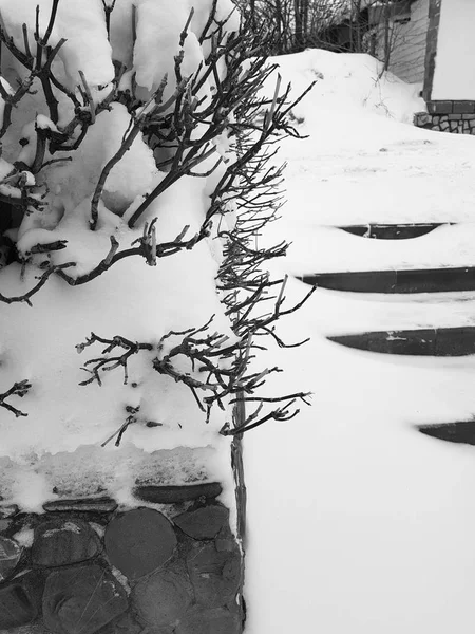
Q1. Tell me the distance from the viewpoint to the round stone in wall at x=139, y=541. A rough figure will do.
A1. 2.2 m

Q2. Tell me the distance from the viewpoint to the spot at pixel x=58, y=488. A rough figure will do.
A2. 2.2 m

Q3. Tell me the distance from the viewpoint to the spot at pixel x=160, y=525. A rough figure will do.
A3. 2.2 m

Q4. Tell me the distance from the viewpoint to the spot at pixel x=24, y=521. A rough figure will do.
A4. 2.2 m

Q5. Tell me the distance from the viewpoint to the spot at pixel x=339, y=469. A rough figure will do.
A5. 3.2 m

Q6. Kindly provide the distance between the spot at pixel x=160, y=525 and the spot at pixel x=339, y=469. A rough figure will do.
A6. 1.2 m

Q7. What's the as-the-crow-flies distance from the round stone in wall at x=139, y=541 to the spot at pixel x=58, y=488? A rough figure will do.
A7. 0.3 m

